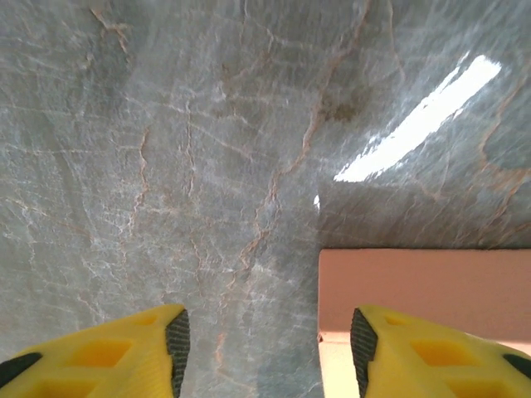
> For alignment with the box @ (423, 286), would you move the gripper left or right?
right
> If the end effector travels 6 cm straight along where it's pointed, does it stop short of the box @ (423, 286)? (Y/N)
N
